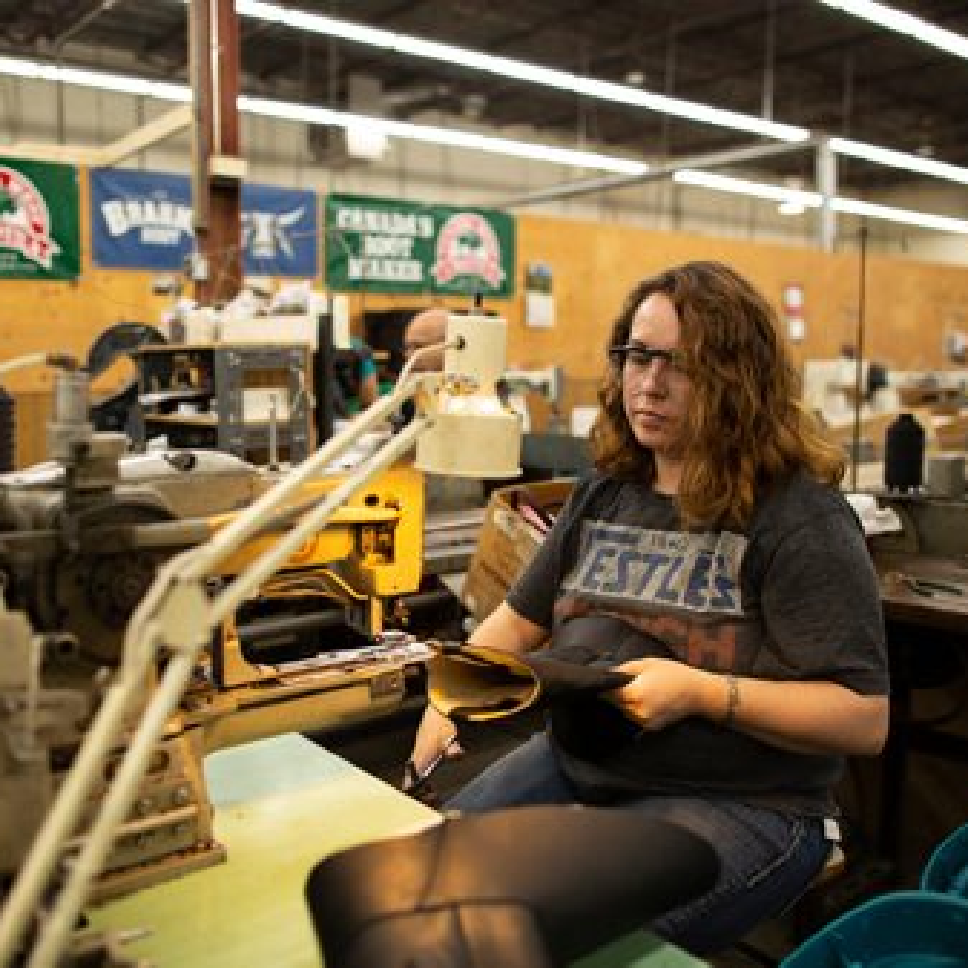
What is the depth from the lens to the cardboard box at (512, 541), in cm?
243.9
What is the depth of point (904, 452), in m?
3.05
